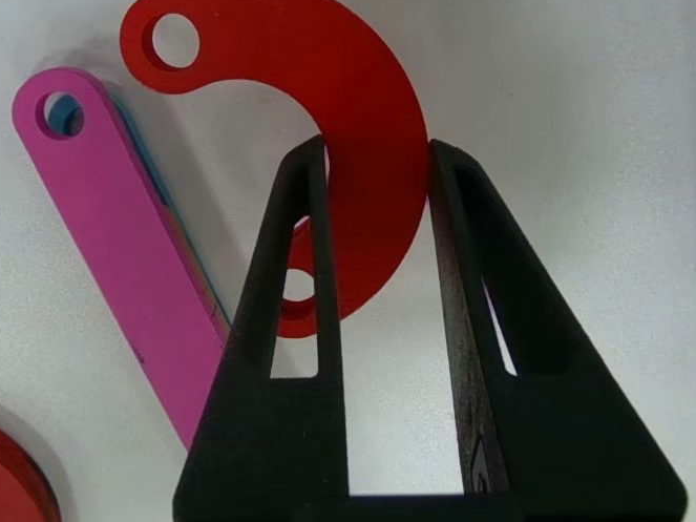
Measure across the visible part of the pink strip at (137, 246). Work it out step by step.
Actual size ≈ 2.1 cm
Edges: (91, 271), (179, 225)
Size in the image = √((179 − 91)² + (271 − 225)²) = 99 px
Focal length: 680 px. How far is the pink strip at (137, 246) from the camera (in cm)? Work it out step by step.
Distance = focal length × actual size / size in the image = 680 × 2.1 / 99 = 14.4 cm
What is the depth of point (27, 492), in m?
0.162
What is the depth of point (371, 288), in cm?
13.5
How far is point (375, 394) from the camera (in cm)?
16.2
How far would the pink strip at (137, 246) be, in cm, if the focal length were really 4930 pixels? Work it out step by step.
Distance = focal length × actual size / size in the image = 4930 × 2.1 / 99 = 104.6 cm
